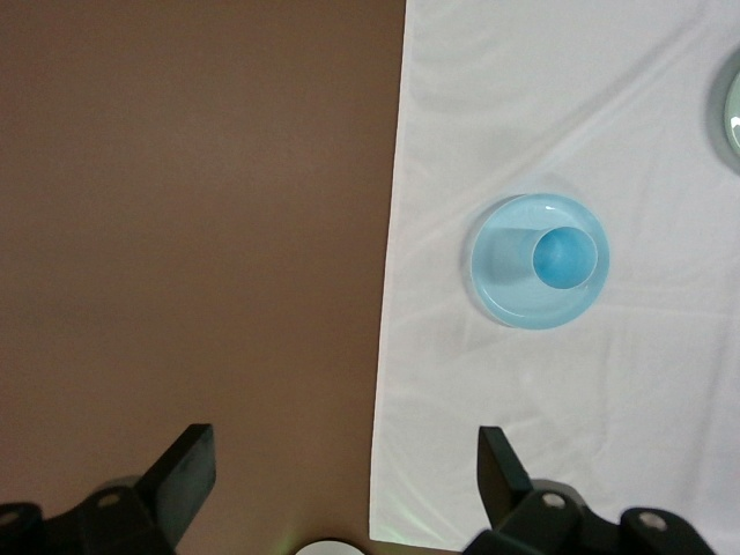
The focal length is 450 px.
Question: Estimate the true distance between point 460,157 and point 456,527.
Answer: 554 millimetres

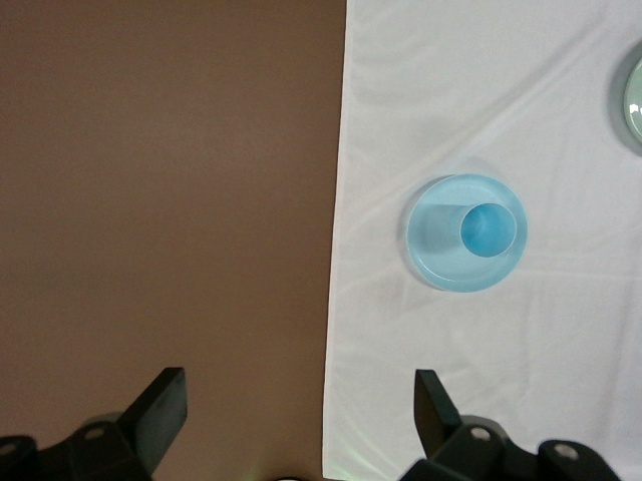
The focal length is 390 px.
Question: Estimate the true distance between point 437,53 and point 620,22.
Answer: 259 millimetres

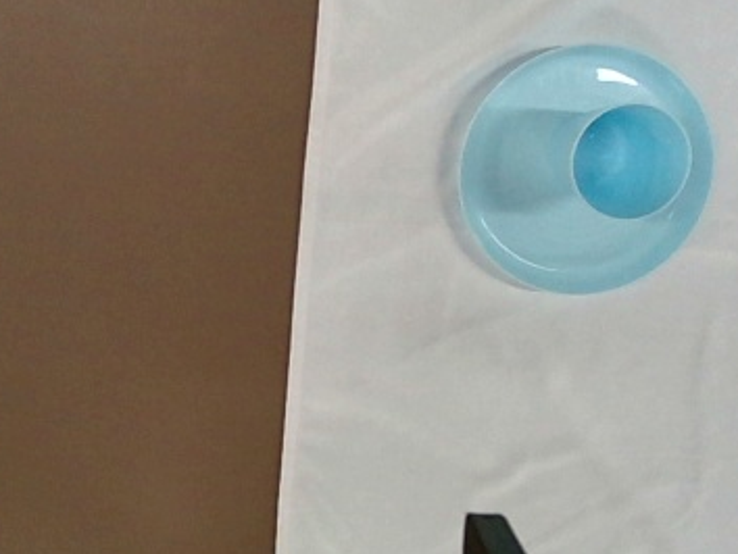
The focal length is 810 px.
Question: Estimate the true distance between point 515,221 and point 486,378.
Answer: 128 millimetres

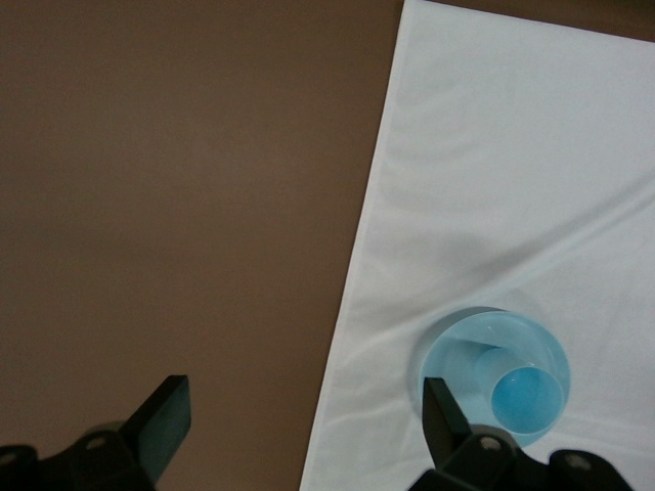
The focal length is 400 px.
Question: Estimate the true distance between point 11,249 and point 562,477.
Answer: 616 millimetres

